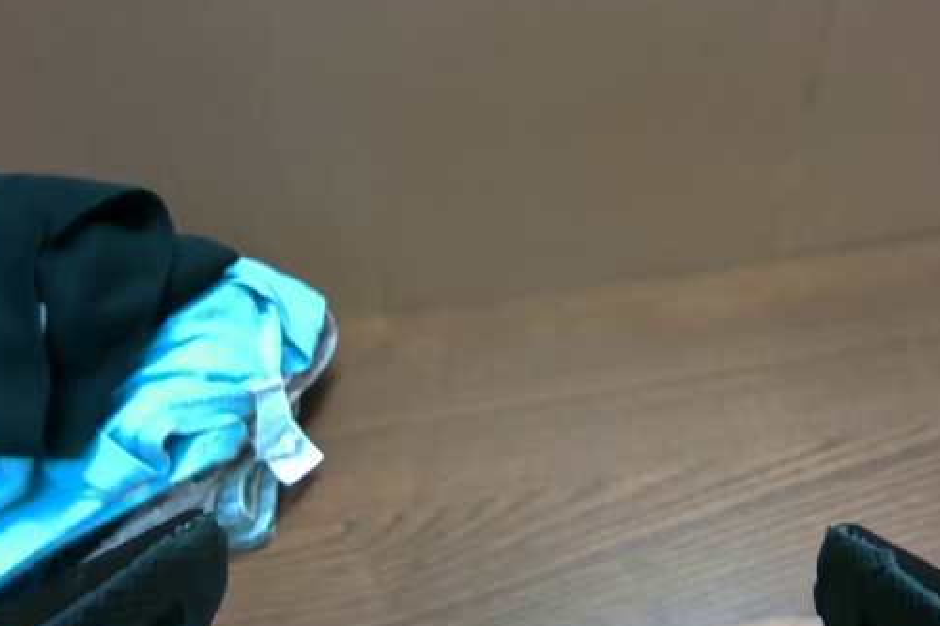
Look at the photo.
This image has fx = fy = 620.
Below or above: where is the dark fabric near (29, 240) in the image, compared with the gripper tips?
Above.

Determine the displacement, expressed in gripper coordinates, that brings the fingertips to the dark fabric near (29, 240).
Left by 25.7 centimetres; down by 2.7 centimetres; forward by 23.4 centimetres.

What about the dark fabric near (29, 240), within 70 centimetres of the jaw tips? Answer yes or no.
Yes.

